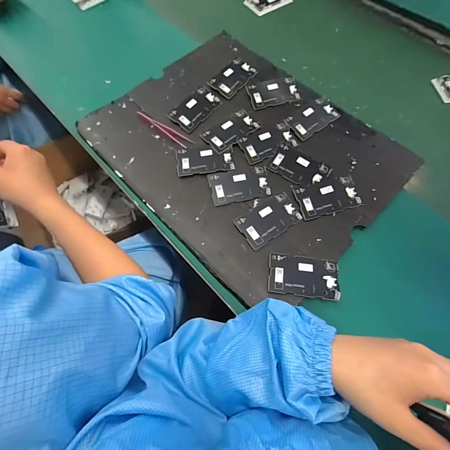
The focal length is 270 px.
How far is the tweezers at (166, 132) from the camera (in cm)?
50.5
